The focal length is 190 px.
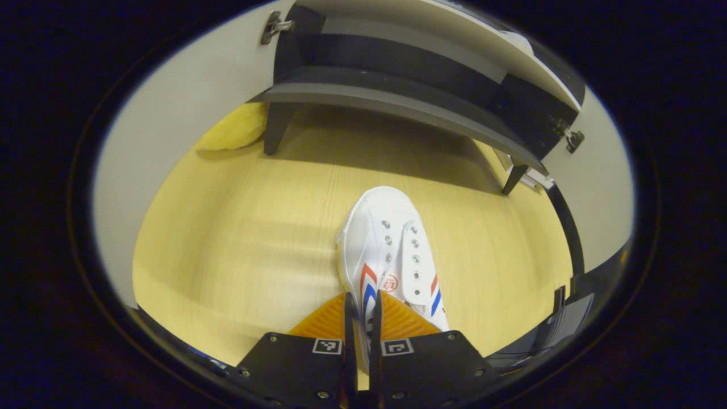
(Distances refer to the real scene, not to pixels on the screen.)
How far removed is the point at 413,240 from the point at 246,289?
0.17m

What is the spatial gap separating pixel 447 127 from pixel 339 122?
0.723 ft

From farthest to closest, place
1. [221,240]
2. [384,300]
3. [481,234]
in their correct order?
[481,234], [221,240], [384,300]

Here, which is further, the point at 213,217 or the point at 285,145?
the point at 285,145

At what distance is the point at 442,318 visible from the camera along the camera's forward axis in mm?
109

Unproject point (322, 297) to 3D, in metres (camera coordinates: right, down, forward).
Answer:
(-0.039, 0.098, 0.150)

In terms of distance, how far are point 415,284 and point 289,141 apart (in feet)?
0.92

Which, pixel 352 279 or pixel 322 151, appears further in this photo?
pixel 322 151

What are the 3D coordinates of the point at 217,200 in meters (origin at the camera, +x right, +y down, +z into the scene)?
(-0.186, -0.009, 0.176)

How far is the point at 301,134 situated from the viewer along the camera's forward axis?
276mm

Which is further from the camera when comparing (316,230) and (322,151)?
(322,151)

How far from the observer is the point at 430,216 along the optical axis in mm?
230

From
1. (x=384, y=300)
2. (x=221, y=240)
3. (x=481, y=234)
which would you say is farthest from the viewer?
(x=481, y=234)

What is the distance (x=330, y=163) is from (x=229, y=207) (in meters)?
0.15

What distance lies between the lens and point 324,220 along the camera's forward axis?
0.20m

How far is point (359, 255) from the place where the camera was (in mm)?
137

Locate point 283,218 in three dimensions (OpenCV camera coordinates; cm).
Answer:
(-8.9, 1.5, 18.7)

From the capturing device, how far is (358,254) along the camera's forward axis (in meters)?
0.14

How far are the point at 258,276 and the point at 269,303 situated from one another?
0.108 ft

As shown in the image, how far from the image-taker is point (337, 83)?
0.16 meters

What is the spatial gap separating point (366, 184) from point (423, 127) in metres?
0.27

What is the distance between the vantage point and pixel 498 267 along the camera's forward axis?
20.3cm

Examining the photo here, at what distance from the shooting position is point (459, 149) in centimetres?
36.3
